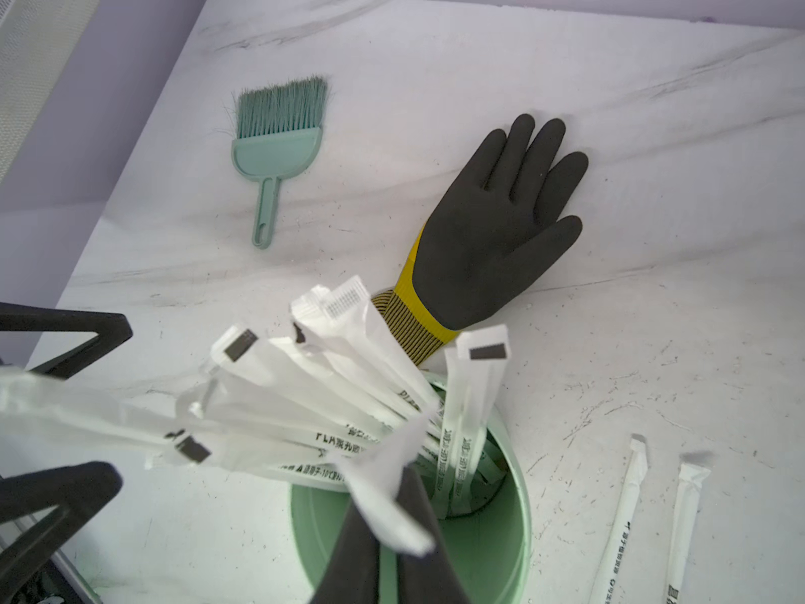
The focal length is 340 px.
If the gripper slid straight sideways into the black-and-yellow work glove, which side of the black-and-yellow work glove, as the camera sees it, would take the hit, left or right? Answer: Left.
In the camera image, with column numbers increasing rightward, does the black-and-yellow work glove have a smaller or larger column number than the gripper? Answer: Larger.
